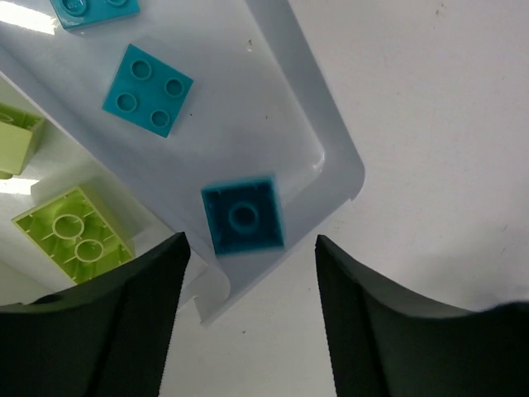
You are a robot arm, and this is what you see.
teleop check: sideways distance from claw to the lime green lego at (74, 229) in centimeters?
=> It comes to 8.5 cm left.
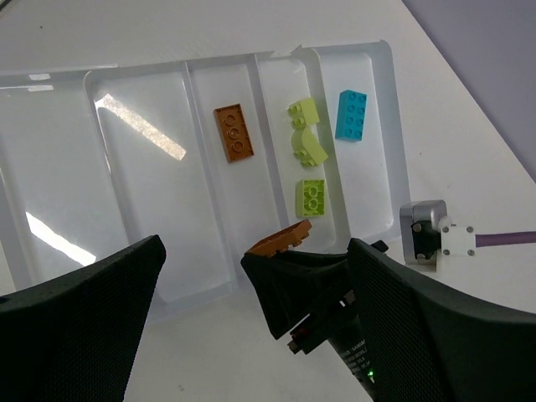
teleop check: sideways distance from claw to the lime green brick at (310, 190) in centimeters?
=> It comes to 6.0 cm right.
